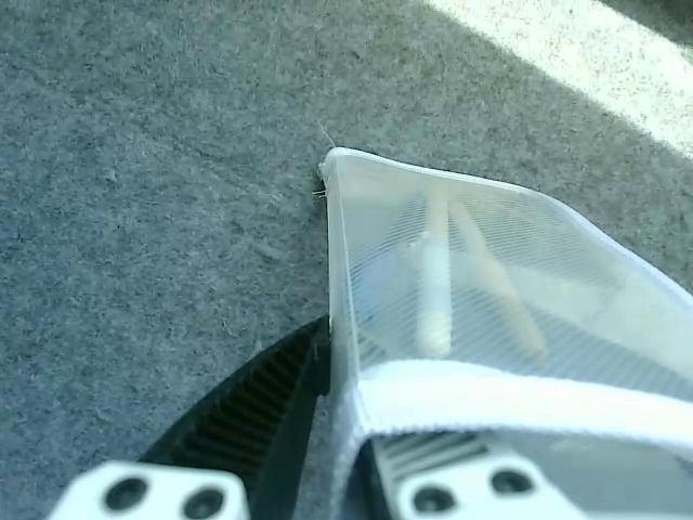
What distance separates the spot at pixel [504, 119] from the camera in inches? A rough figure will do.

Approx. 11 inches.

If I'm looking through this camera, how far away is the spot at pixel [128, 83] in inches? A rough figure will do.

Approx. 11 inches.

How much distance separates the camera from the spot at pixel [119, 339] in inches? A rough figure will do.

Approx. 11 inches.

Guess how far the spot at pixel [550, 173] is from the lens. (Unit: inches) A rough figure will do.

Approx. 11 inches.

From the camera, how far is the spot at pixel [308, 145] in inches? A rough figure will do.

Approx. 11 inches.

